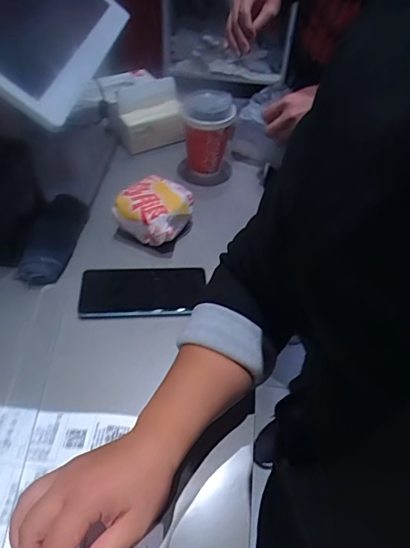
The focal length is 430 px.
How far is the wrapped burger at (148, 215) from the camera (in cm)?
62.5
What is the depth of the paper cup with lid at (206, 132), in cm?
71.5
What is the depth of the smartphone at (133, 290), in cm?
55.6
